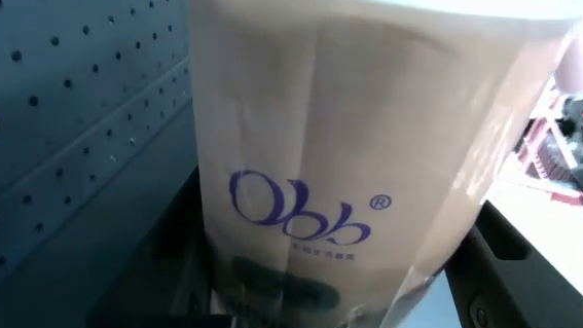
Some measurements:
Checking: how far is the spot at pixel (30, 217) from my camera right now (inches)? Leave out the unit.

7.8

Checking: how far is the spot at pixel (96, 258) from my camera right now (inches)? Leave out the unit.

8.6

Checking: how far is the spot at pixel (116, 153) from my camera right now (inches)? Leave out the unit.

10.5

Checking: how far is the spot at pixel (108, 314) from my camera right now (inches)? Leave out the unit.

2.6

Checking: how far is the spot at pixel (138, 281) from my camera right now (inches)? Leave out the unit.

2.9

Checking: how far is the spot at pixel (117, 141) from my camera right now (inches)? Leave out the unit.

10.5

